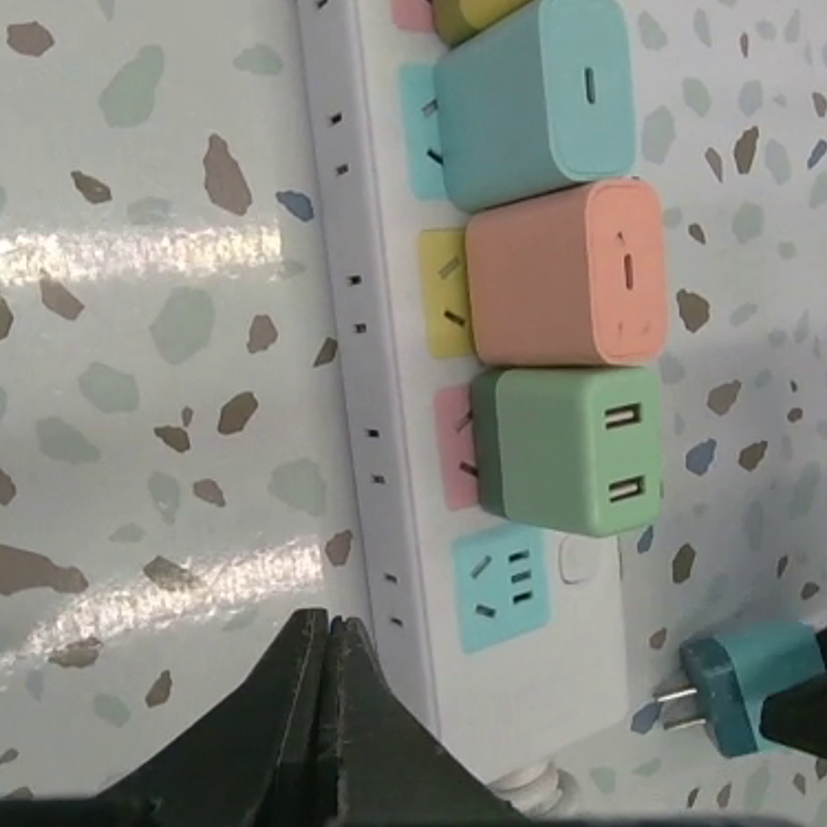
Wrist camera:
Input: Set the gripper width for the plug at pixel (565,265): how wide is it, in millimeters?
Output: Around 48 millimeters across.
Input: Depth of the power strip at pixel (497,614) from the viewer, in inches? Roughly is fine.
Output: It's 10 inches away.
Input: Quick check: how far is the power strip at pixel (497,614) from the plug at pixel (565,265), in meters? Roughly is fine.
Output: Just about 0.10 meters.
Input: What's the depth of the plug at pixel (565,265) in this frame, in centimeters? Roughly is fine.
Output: About 20 centimeters from the camera.
